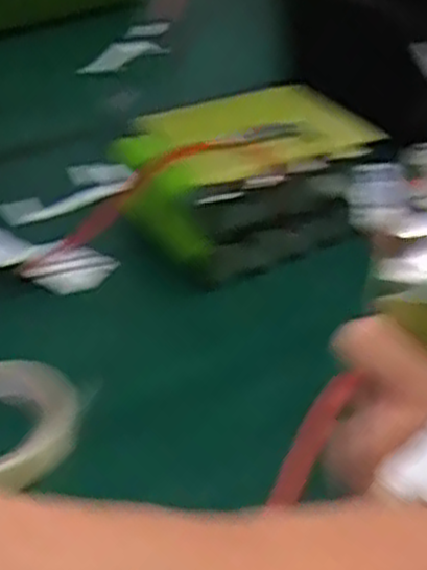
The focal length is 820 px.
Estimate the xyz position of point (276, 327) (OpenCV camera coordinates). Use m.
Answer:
(0.040, 0.027, 0.520)

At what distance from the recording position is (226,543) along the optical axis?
157 millimetres

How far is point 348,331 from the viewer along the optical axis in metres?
0.328

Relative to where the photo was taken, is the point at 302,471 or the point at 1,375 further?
the point at 1,375

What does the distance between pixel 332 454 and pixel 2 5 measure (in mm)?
829

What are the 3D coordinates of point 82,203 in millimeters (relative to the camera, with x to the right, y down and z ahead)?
(-106, -66, 679)

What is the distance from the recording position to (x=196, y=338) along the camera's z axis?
0.542 meters

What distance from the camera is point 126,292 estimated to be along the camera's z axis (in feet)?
1.932

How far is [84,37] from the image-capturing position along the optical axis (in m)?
1.008

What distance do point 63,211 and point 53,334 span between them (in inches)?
5.63

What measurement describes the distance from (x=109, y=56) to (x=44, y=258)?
41.1cm

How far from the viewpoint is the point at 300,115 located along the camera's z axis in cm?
61.9

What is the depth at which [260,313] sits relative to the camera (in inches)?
20.94

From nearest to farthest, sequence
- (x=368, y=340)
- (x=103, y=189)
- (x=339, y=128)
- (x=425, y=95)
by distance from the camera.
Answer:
(x=368, y=340), (x=339, y=128), (x=103, y=189), (x=425, y=95)

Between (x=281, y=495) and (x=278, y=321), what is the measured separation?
0.607 ft

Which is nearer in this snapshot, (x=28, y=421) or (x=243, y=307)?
(x=28, y=421)

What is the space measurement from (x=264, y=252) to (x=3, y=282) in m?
0.186

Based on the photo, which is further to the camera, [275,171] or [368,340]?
[275,171]

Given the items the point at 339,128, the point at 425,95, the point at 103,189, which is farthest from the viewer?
the point at 425,95

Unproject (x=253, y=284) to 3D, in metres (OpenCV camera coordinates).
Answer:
(0.027, 0.000, 0.561)

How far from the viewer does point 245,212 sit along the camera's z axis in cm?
57.1

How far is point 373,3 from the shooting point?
0.762 m

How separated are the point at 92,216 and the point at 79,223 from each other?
1.2 centimetres
